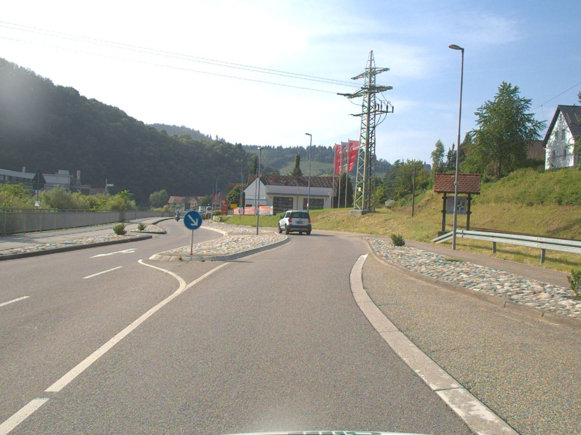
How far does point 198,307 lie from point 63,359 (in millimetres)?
3573

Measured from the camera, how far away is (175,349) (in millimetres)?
6554

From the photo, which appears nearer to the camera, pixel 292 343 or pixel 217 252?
pixel 292 343

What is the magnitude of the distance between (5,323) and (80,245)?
16.6m

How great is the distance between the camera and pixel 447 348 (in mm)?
6491

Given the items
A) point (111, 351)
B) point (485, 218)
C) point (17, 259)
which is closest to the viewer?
point (111, 351)

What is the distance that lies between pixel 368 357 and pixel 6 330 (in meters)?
4.59

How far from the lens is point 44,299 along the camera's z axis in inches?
398

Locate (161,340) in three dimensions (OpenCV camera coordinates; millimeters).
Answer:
(-1526, 1391, 6984)

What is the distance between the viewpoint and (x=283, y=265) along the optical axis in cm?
1678

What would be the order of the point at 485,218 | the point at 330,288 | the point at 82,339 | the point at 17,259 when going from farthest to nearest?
the point at 485,218 → the point at 17,259 → the point at 330,288 → the point at 82,339

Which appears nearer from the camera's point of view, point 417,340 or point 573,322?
point 417,340

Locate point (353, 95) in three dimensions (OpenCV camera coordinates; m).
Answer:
(5.60, -10.30, 51.54)

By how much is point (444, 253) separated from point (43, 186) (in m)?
22.3

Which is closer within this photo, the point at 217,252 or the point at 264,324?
the point at 264,324

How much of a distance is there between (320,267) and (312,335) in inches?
355

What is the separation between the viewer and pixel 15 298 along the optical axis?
10.2 meters

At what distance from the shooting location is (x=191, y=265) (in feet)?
53.6

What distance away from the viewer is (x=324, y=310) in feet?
29.9

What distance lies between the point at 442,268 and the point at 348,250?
9.22 metres

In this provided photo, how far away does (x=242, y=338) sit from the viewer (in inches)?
280

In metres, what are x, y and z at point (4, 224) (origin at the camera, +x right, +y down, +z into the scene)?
(-13.16, 0.29, 27.27)

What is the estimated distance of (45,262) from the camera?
17.0 meters
